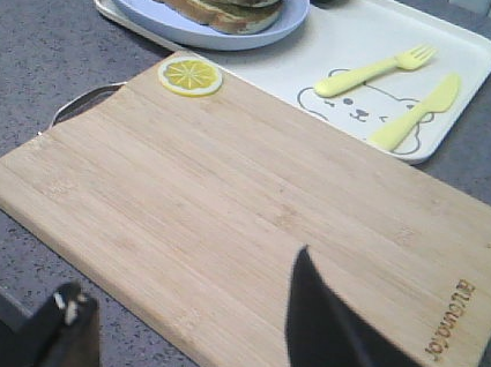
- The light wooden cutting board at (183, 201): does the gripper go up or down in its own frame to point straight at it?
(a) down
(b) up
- (a) down
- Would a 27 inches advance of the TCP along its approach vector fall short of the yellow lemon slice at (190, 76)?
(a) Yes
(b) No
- (b) No
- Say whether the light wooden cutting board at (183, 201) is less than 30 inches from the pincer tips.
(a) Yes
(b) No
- (a) Yes
